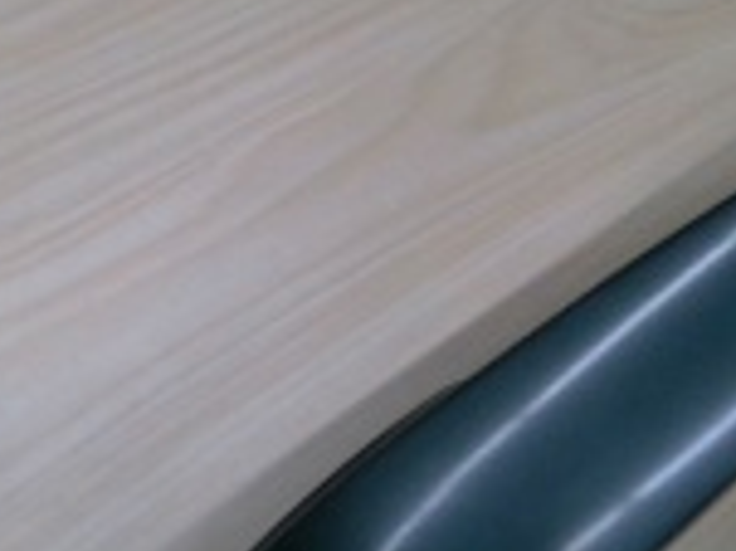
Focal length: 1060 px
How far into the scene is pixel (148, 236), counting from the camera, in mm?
257
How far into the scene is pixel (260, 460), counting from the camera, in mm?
228
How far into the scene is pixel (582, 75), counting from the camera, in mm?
336
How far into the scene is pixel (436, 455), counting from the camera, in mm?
168
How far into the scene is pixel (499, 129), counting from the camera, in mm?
313
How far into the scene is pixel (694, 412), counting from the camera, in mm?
179
